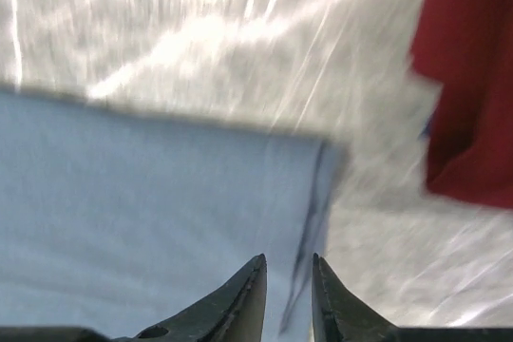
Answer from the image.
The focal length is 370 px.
In this image, the blue-grey cloth at <125, 216> sits on the gripper's left.
The along-axis distance from the fingertips to the blue-grey cloth at <125, 216> works out to 4.2 centimeters.
